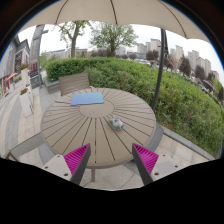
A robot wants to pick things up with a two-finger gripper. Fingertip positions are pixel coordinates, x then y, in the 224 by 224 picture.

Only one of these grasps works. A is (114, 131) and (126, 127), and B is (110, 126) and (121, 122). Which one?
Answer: B

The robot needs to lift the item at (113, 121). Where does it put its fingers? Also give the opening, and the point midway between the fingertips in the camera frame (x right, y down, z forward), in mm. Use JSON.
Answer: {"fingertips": [[112, 128], [124, 125]], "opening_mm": 69, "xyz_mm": [33, 80, 450]}

